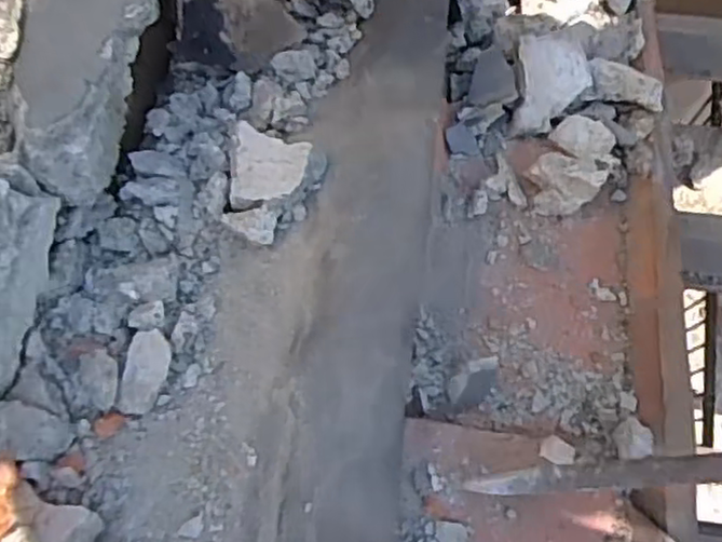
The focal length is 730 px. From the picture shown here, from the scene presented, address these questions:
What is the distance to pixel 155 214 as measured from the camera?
40.8cm

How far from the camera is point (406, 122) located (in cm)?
42.9

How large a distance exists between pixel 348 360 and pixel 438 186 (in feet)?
0.50

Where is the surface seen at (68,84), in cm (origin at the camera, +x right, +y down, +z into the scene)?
(-13.7, -8.7, 34.2)

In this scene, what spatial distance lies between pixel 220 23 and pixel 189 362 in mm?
213

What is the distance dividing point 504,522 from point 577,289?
0.499ft

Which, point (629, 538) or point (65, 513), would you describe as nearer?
point (65, 513)

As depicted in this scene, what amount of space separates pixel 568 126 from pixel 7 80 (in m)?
0.35

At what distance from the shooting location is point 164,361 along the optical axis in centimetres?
35.0

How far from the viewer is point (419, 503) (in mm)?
351

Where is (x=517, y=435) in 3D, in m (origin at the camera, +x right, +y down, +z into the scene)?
(0.080, 0.084, 0.375)

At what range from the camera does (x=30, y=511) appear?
310mm

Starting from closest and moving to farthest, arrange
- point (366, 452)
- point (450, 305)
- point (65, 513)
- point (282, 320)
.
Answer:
point (65, 513)
point (366, 452)
point (282, 320)
point (450, 305)

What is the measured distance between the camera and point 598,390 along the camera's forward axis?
0.40 metres

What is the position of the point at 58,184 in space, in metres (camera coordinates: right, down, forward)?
(-0.152, -0.044, 0.369)

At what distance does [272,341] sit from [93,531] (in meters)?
0.12

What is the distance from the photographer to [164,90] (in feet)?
1.52

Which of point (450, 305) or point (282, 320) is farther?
point (450, 305)

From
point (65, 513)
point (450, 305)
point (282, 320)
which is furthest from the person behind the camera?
point (450, 305)

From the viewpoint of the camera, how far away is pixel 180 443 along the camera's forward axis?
341 millimetres

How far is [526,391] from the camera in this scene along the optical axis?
403 mm

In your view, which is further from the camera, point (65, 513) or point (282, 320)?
point (282, 320)

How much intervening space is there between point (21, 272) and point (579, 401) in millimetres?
293
